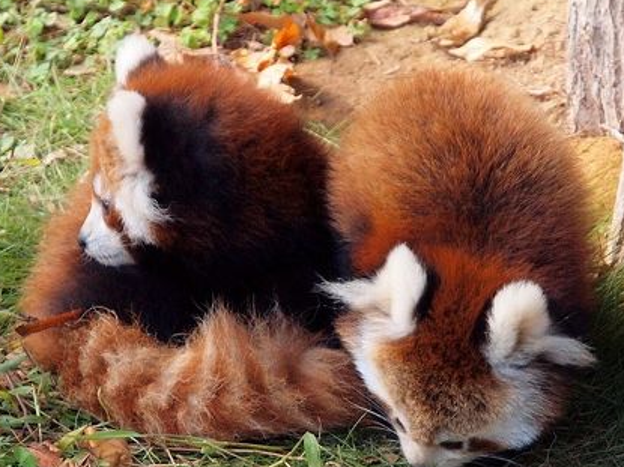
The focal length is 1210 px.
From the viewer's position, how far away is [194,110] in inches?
149

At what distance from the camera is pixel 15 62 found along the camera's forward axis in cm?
520

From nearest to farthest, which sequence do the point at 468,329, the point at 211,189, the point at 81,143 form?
the point at 468,329 → the point at 211,189 → the point at 81,143

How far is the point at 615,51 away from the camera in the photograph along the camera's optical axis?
4.42 meters

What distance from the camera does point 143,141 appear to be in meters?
3.71

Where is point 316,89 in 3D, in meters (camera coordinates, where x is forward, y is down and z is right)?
(5.03, -0.60, 0.02)

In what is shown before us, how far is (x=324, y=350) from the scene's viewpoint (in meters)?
3.57

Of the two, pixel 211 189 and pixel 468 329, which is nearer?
pixel 468 329

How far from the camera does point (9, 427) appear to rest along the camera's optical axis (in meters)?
3.60

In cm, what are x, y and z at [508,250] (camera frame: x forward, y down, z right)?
(330, 5, 54)

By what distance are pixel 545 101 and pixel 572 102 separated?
165 millimetres

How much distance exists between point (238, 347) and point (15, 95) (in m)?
2.06

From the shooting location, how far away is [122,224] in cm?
387

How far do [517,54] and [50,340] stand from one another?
242cm

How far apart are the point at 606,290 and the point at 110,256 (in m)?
1.59

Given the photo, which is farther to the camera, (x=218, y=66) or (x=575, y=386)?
(x=218, y=66)

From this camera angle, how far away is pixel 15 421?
360 centimetres

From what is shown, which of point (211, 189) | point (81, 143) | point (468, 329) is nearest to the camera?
point (468, 329)

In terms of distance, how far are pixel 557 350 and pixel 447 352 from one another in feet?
0.95

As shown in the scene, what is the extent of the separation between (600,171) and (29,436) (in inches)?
88.1

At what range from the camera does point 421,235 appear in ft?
11.0

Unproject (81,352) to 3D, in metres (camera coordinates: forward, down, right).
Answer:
(3.64, 0.36, -0.69)

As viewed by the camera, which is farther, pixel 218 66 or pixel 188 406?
pixel 218 66
